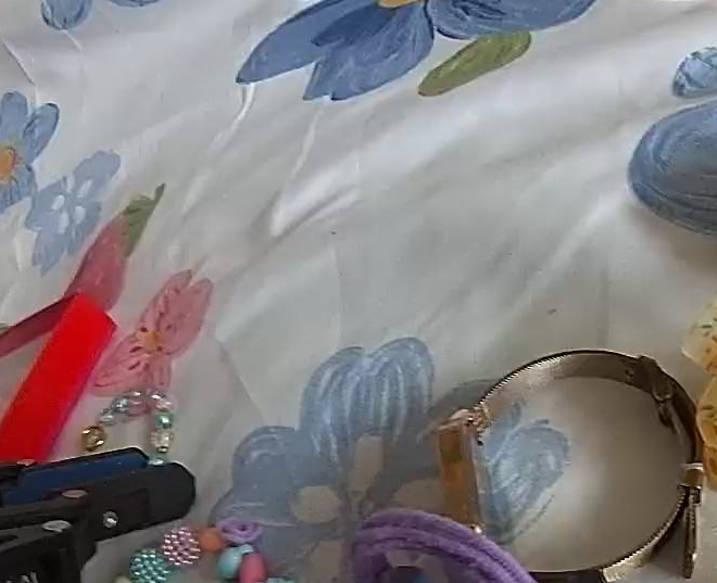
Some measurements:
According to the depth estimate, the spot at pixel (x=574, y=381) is 158 mm from the camera.
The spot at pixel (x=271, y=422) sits 207 mm from the camera.
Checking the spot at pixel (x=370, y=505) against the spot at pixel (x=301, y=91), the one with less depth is the spot at pixel (x=370, y=505).
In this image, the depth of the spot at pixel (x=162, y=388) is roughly 262 mm.
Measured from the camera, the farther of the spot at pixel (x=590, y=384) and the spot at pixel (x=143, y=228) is the spot at pixel (x=143, y=228).
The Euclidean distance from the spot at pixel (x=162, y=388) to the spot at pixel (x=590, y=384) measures 174 mm.
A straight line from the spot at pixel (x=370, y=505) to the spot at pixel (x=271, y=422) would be 52 mm long.
